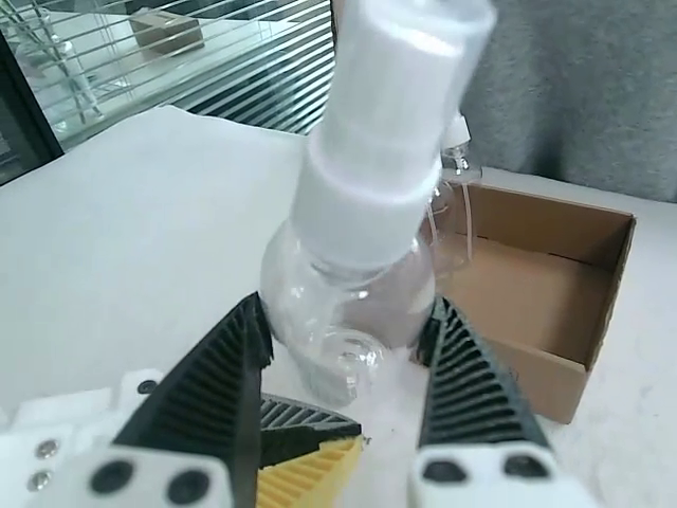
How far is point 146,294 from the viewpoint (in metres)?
0.42

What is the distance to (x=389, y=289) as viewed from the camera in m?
0.12

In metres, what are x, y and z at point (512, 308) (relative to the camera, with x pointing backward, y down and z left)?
(-0.377, 0.043, -0.131)

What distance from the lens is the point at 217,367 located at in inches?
4.10

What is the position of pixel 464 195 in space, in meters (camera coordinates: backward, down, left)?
(-0.390, -0.048, -0.096)

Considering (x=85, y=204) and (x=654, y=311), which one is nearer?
(x=654, y=311)

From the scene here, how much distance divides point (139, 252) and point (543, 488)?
47.4cm

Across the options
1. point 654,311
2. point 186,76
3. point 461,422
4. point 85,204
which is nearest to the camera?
point 461,422

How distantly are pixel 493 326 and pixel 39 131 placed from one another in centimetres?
67.4

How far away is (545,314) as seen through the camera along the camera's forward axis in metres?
0.37

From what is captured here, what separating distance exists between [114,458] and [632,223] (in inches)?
14.57

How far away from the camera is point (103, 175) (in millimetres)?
630

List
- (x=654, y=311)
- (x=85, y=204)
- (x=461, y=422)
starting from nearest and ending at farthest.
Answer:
1. (x=461, y=422)
2. (x=654, y=311)
3. (x=85, y=204)

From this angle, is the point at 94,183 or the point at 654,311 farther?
the point at 94,183

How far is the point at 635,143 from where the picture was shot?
44.6cm

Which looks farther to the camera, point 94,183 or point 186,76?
point 186,76

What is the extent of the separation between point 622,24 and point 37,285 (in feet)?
1.87

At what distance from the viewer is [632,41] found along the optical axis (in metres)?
0.40

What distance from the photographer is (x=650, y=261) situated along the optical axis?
1.328 ft

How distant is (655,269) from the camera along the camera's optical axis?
1.301 feet

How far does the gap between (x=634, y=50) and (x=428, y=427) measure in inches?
17.34

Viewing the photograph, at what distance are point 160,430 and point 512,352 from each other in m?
0.22

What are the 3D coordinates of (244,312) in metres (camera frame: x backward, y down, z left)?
(-0.125, 0.015, 0.027)
